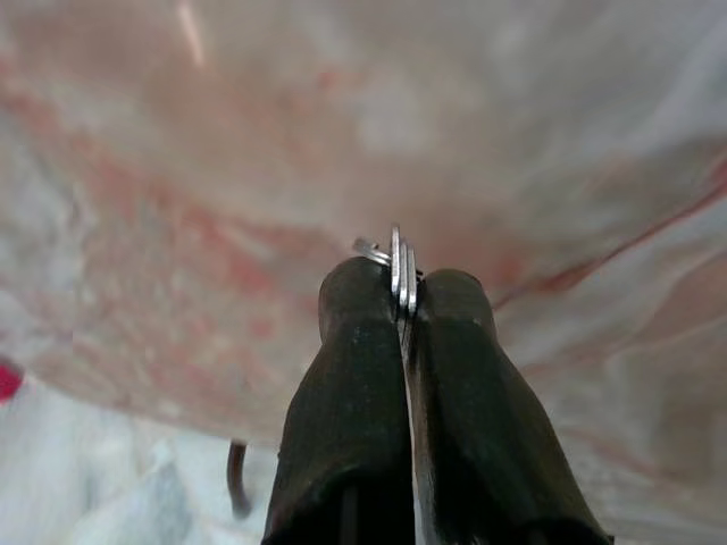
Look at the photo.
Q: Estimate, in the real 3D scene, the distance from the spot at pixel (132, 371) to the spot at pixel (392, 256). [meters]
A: 0.365
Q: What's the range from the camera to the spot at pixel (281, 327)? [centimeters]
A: 25.6
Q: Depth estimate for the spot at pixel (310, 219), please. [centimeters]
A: 18.1
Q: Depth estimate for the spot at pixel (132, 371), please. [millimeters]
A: 385
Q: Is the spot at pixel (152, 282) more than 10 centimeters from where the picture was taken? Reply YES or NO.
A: YES
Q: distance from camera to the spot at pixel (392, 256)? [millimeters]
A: 92
